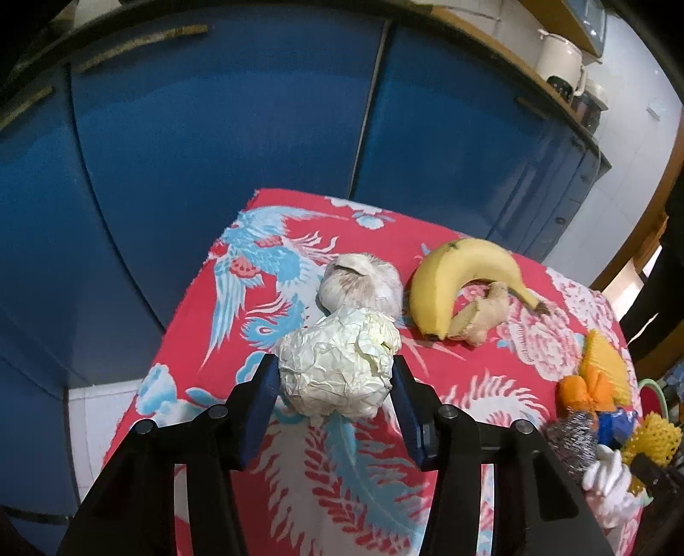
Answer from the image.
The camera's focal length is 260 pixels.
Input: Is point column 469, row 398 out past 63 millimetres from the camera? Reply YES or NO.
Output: YES
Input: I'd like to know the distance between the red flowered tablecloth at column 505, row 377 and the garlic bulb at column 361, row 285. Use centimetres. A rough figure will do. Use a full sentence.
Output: The real-world distance between the red flowered tablecloth at column 505, row 377 and the garlic bulb at column 361, row 285 is approximately 13 centimetres.
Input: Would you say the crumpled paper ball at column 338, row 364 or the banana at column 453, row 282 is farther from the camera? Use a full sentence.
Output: Between the crumpled paper ball at column 338, row 364 and the banana at column 453, row 282, the object deeper in the scene is the banana.
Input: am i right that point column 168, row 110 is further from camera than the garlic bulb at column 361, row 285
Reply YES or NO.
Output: YES
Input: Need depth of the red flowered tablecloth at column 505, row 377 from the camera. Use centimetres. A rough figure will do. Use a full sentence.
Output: The depth of the red flowered tablecloth at column 505, row 377 is 16 centimetres.
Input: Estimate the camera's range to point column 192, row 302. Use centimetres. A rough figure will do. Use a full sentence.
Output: Point column 192, row 302 is at a depth of 17 centimetres.
